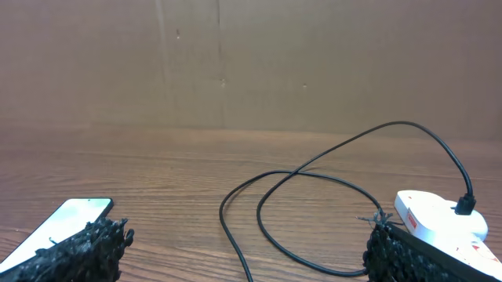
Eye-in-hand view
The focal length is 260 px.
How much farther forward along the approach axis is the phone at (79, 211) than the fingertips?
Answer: Around 21.7cm.
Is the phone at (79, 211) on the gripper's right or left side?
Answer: Left.
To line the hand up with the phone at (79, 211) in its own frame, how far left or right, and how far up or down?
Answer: Left: 24.8cm, down: 17.7cm.
